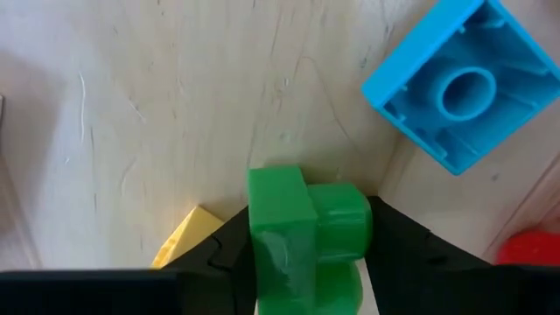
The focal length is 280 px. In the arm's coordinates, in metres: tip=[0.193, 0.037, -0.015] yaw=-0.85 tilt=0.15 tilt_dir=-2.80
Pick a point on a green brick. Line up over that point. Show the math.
Green brick: at (301, 232)
Going straight down, the gripper lands at: (308, 209)
Offset right in the image ≈ -0.003 m
Offset up in the image ≈ 0.016 m (measured in the arm's xy plane; from this camera angle, the point appears below the landing spot)
Image right, in the arm's axes = (cos(yaw), sin(yaw)) = (cos(-0.85), sin(-0.85)) = (0.660, -0.751)
Image up, in the arm's axes = (-sin(yaw), cos(yaw)) = (0.751, 0.660)
Move = offset right × image right + offset up × image up = -0.003 × (0.660, -0.751) + 0.016 × (0.751, 0.660) = (0.010, 0.013) m
Goal = tip + move = (0.193, 0.037) + (0.010, 0.013) = (0.203, 0.050) m
Length of the move = √(0.010² + 0.013²) = 0.016 m
Lined up before moving (within 0.02 m)? 0.016 < 0.02, so yes
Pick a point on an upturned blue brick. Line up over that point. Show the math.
Upturned blue brick: at (455, 87)
Going straight down, the gripper lands at: (308, 209)
Offset right in the image ≈ 0.035 m
Offset up in the image ≈ 0.050 m
Image right, in the arm's axes = (cos(yaw), sin(yaw)) = (cos(-0.85), sin(-0.85)) = (0.660, -0.751)
Image up, in the arm's axes = (-sin(yaw), cos(yaw)) = (0.751, 0.660)
Move = offset right × image right + offset up × image up = 0.035 × (0.660, -0.751) + 0.050 × (0.751, 0.660) = (0.061, 0.007) m
Goal = tip + move = (0.193, 0.037) + (0.061, 0.007) = (0.254, 0.044) m
Length of the move = √(0.061² + 0.007²) = 0.061 m
Lined up before moving (within 0.02 m)? 0.061 ≥ 0.02, so no
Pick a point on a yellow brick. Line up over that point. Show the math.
Yellow brick: at (186, 238)
Going straight down, the gripper lands at: (308, 209)
Offset right in the image ≈ -0.043 m
Offset up in the image ≈ -0.002 m
Image right, in the arm's axes = (cos(yaw), sin(yaw)) = (cos(-0.85), sin(-0.85)) = (0.660, -0.751)
Image up, in the arm's axes = (-sin(yaw), cos(yaw)) = (0.751, 0.660)
Move = offset right × image right + offset up × image up = -0.043 × (0.660, -0.751) + (-0.002) × (0.751, 0.660) = (-0.030, 0.031) m
Goal = tip + move = (0.193, 0.037) + (-0.030, 0.031) = (0.163, 0.068) m
Length of the move = √((-0.030)² + 0.031²) = 0.043 m
Lined up before moving (within 0.02 m)? 0.043 ≥ 0.02, so no
